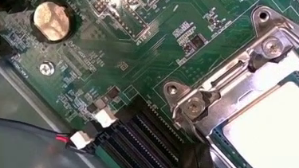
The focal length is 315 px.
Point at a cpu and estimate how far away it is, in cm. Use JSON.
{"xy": [286, 127], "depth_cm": 14.7}
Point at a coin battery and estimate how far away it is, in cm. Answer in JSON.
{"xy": [50, 22], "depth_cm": 16.0}
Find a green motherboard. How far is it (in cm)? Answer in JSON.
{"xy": [153, 27], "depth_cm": 15.5}
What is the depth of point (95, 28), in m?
0.161
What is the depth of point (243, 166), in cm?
16.4
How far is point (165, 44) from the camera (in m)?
0.156
